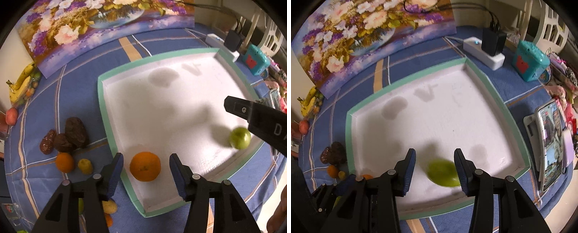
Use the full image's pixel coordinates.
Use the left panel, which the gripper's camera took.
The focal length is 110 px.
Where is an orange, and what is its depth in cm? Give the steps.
Pixel: (145, 165)
Endpoints: (129, 166), (161, 167)
Apparent size = sqrt((161 - 129)**2 + (167 - 166)**2) = 32 px
True size ~ 3.8 cm
Depth = focal length * true size / apparent size = 110 * 3.8 / 32 = 13.1 cm
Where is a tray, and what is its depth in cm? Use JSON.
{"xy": [103, 107], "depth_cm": 15.4}
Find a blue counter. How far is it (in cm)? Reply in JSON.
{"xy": [71, 93], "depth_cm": 20.1}
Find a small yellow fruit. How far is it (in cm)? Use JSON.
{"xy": [86, 165], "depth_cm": 14.1}
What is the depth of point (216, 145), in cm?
14.7
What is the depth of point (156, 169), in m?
0.121
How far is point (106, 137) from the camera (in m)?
0.167
